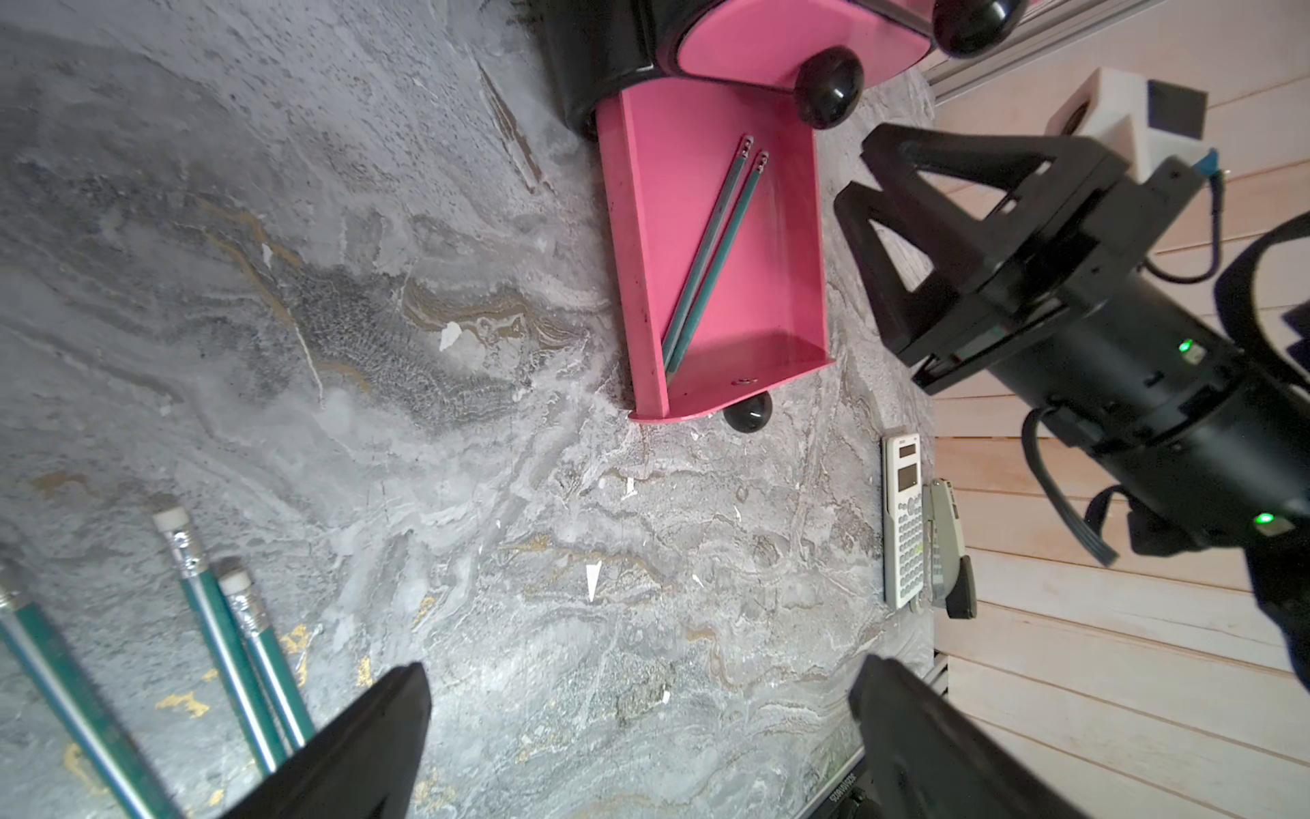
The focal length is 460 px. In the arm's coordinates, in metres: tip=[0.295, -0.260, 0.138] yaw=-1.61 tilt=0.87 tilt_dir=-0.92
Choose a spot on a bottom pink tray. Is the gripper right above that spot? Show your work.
Bottom pink tray: pixel (671, 126)
Where the gripper would land: (440, 560)
Error right in the picture ≈ 0.109 m
Error up in the picture ≈ 0.203 m
Picture right, in the arm's axes = (cos(yaw), sin(yaw)) = (cos(-1.61), sin(-1.61)) = (-0.039, -0.999)
Picture up, in the arm's axes = (-sin(yaw), cos(yaw)) = (0.999, -0.039)
Move = error right · picture right + error up · picture up = 0.109 · (-0.039, -0.999) + 0.203 · (0.999, -0.039) = (0.199, -0.117) m
Goal = tip + move = (0.295, -0.260) + (0.199, -0.117) = (0.494, -0.377) m
Distance to move = √(0.199² + (-0.117)²) = 0.231 m
Lined up (within 0.02 m)? 0.231 ≥ 0.02, so no
